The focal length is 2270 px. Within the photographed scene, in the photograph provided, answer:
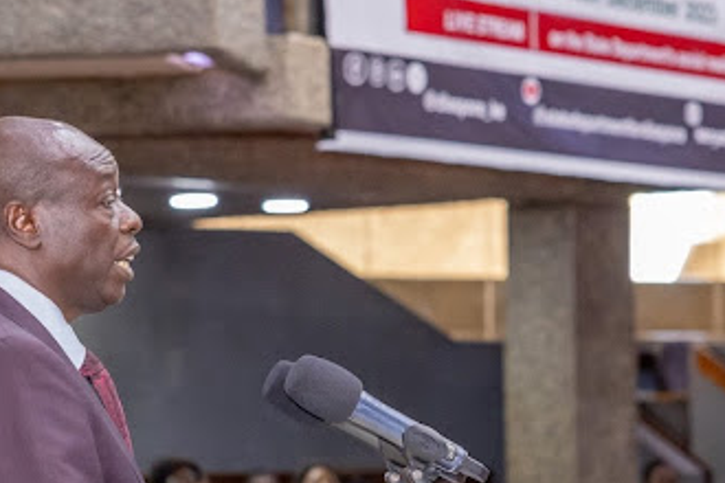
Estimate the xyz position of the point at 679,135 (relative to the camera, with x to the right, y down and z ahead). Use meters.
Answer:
(1.30, -0.44, 9.26)

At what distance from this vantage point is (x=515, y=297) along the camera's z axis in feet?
37.4

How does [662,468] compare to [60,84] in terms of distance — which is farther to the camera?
[662,468]

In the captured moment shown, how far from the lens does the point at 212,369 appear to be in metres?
14.1

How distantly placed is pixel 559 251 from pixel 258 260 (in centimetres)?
367

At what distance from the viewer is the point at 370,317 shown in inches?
584

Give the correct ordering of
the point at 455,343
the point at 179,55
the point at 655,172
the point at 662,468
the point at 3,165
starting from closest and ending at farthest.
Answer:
the point at 3,165
the point at 179,55
the point at 655,172
the point at 662,468
the point at 455,343

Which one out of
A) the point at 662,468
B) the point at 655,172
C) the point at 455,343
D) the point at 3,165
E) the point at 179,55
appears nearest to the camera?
the point at 3,165

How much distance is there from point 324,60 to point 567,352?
372 cm

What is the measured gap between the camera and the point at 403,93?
26.8 feet

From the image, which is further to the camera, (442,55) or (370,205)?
(370,205)

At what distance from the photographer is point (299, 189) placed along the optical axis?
10.6 metres

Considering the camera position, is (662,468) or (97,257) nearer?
(97,257)

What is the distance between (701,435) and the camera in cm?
1390

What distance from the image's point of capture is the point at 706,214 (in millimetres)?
18782

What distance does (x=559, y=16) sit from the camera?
8.82 meters

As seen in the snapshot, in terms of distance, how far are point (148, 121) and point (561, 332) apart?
363 centimetres

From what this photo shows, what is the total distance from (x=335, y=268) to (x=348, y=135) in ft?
22.6

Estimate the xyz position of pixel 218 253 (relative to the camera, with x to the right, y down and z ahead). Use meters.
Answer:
(-0.90, 0.08, 14.33)

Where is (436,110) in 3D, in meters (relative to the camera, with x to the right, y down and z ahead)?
(0.27, -0.47, 8.23)

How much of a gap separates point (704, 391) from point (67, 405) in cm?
1189

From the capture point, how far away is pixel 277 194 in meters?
11.0

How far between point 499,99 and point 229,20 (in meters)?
1.44
